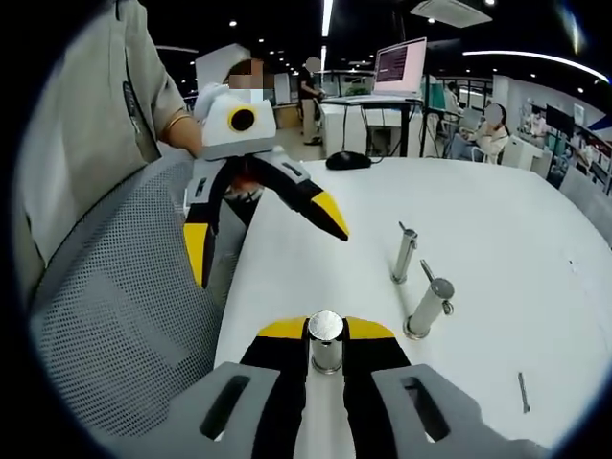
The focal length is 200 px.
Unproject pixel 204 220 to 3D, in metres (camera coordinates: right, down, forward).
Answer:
(-0.076, -0.006, 0.139)

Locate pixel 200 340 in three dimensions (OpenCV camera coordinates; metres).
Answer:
(-0.128, 0.131, 0.189)

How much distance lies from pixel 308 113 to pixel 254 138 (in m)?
3.53

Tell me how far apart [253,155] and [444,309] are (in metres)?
0.22

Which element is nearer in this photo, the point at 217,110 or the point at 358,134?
the point at 217,110

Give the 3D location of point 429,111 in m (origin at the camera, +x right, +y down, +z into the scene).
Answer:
(1.040, -1.024, 1.283)

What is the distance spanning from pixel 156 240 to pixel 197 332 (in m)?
0.12

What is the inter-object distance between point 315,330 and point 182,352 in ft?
0.58

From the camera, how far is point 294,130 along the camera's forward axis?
15.267 feet

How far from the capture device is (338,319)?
0.11 metres

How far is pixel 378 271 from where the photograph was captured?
0.688ft

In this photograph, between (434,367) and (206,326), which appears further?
(206,326)

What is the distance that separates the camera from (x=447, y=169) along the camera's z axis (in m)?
0.43

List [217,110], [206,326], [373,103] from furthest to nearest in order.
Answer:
[373,103]
[206,326]
[217,110]

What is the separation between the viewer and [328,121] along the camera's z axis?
72.72 inches

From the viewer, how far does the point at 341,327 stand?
0.10 m

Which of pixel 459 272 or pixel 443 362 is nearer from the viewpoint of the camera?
pixel 443 362

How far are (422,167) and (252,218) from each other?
0.43 m

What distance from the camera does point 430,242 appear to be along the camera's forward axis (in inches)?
9.11

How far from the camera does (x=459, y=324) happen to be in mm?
137

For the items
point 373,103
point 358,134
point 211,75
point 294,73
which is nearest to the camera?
point 373,103

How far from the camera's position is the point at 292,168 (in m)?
0.20

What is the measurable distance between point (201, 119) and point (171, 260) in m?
0.15
